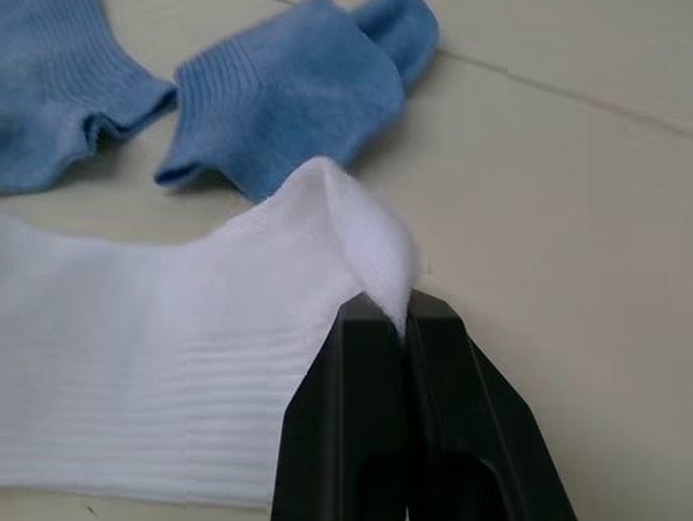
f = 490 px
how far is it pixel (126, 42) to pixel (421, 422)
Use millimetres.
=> 247 millimetres
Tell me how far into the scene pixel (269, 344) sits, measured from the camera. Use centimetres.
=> 11.8 centimetres
